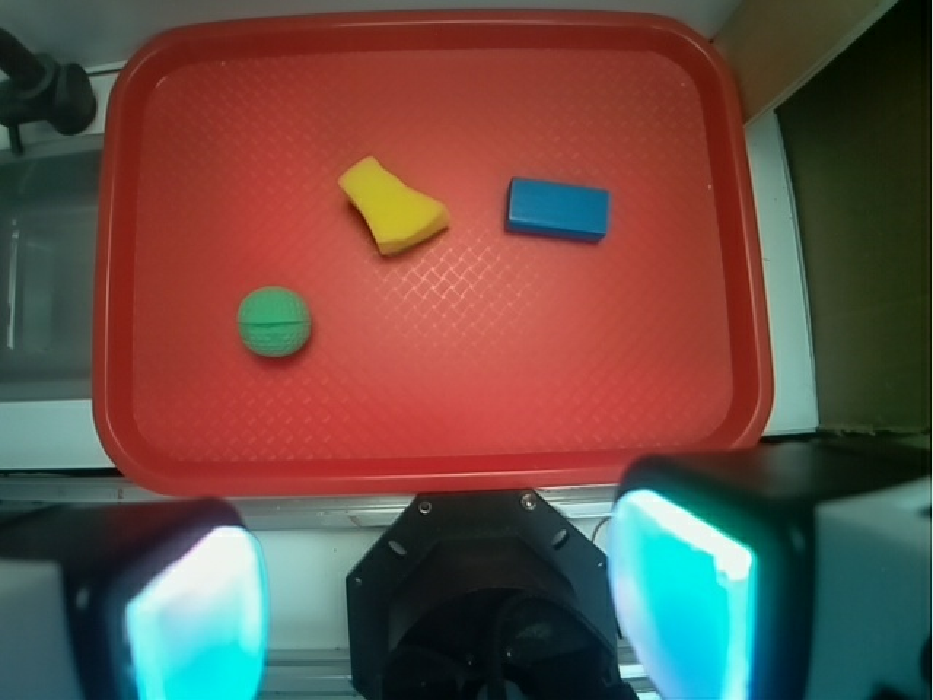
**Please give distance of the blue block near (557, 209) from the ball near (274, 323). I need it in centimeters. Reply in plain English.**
The straight-line distance between the blue block near (557, 209) and the ball near (274, 323) is 17.2 cm.

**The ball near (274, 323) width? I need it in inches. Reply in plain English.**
The span of the ball near (274, 323) from edge to edge is 1.5 in.

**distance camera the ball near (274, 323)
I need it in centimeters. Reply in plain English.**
Along the camera's viewing axis, the ball near (274, 323) is 24.8 cm out.

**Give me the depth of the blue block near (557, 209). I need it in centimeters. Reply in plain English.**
The blue block near (557, 209) lies at roughly 28.0 cm from the camera.

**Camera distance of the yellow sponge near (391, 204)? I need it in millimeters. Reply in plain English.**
The yellow sponge near (391, 204) is at a depth of 261 mm.

